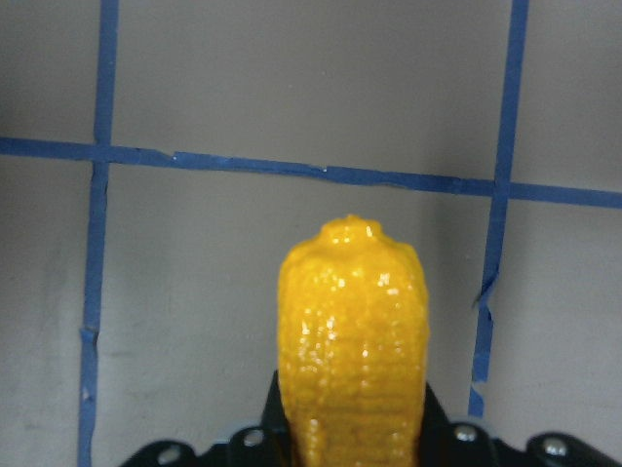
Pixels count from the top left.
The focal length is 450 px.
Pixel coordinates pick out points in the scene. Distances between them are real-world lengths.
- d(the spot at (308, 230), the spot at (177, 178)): 3.2 in
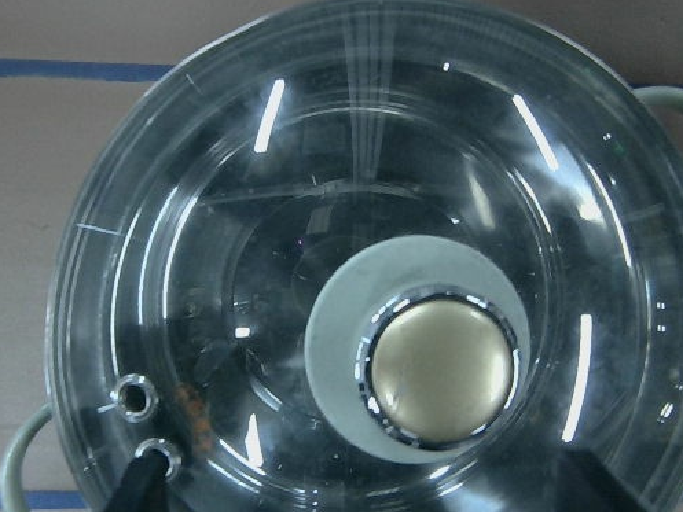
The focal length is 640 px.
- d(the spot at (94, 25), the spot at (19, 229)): 4.7 in
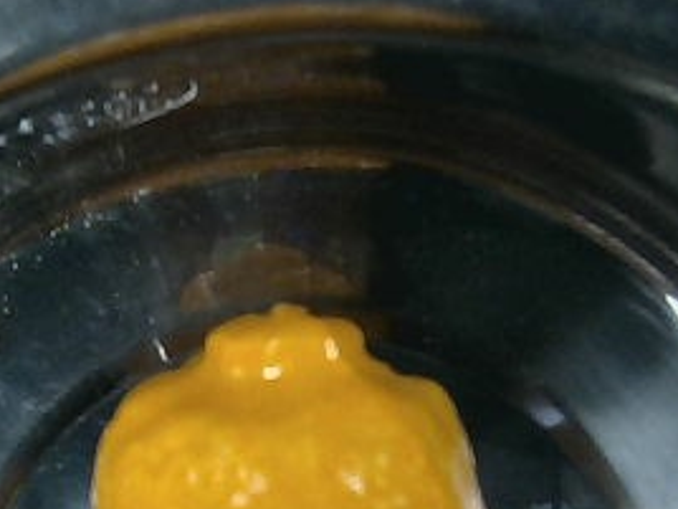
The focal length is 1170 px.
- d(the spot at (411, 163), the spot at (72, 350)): 2.7 in
